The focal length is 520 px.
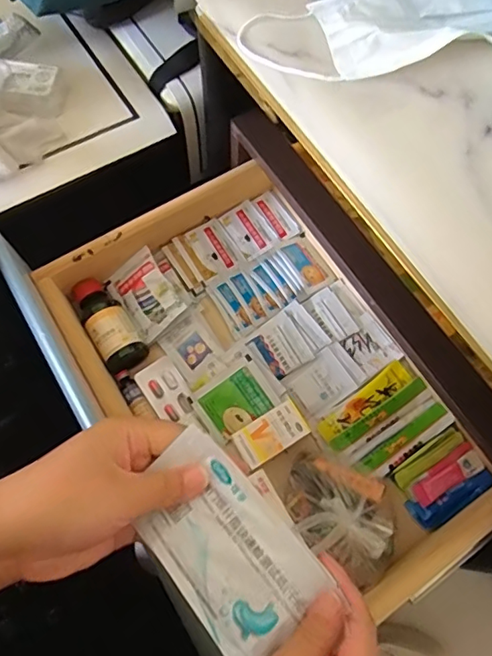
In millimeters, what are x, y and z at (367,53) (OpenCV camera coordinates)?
(88, -198, 360)

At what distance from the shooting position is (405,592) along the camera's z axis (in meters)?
0.41

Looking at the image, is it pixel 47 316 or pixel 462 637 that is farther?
pixel 462 637

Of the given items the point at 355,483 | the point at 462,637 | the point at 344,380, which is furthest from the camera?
the point at 462,637

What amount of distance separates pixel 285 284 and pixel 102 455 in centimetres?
31.7

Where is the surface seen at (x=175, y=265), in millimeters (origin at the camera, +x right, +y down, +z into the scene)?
(-76, -69, 568)

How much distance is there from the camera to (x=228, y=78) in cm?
47.5

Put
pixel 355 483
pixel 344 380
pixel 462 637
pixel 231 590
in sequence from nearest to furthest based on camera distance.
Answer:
pixel 231 590
pixel 355 483
pixel 344 380
pixel 462 637

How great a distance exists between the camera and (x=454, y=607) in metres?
0.77

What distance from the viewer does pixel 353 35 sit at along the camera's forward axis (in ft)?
1.17

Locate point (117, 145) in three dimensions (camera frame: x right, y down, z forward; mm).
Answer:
(-129, -183, 518)

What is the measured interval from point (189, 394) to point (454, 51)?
0.38m

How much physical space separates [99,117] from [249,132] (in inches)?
5.99

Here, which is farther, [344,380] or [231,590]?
[344,380]

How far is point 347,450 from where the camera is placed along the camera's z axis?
49.6 centimetres

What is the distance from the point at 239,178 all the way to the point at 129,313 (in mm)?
184

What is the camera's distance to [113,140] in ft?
1.70

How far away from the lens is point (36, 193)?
0.50 meters

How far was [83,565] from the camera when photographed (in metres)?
0.30

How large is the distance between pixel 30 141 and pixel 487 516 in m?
0.53

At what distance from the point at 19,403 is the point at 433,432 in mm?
382

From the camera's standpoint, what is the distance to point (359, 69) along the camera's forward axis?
1.186ft
